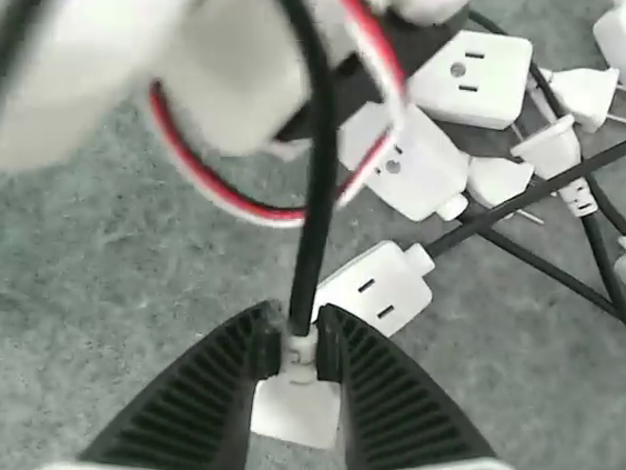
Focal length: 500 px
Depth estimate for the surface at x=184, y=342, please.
0.204 m.

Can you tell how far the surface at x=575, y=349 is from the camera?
I'd say 0.213 m.

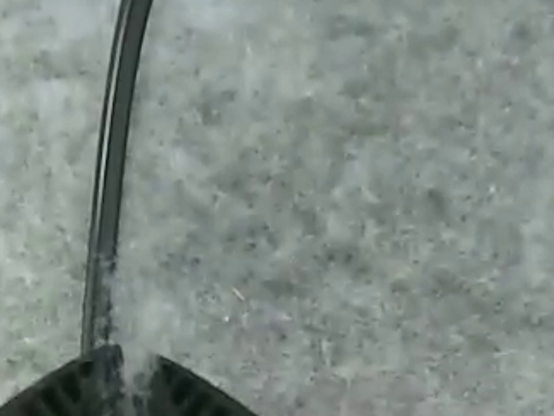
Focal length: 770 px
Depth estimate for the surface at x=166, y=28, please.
0.140 m.

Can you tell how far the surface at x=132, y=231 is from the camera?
I'd say 0.144 m.

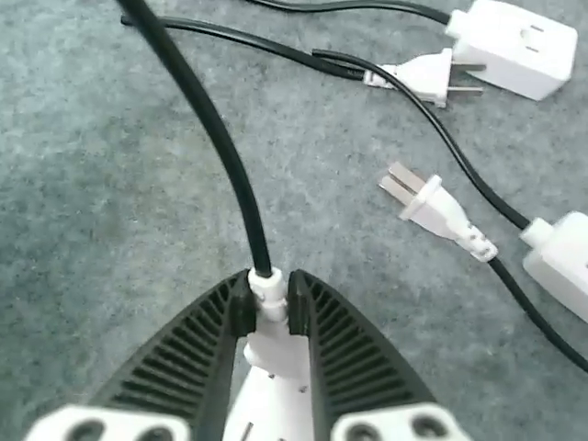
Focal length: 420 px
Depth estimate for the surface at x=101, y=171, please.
0.175 m.

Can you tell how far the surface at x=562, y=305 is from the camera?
I'd say 0.152 m.

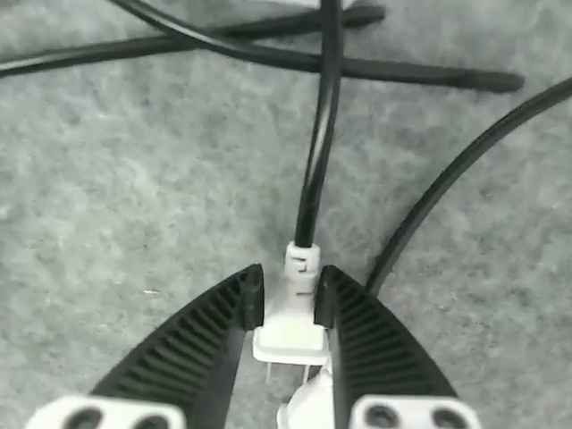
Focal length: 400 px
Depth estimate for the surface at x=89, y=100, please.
0.114 m.

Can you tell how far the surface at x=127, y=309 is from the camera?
I'd say 0.137 m.

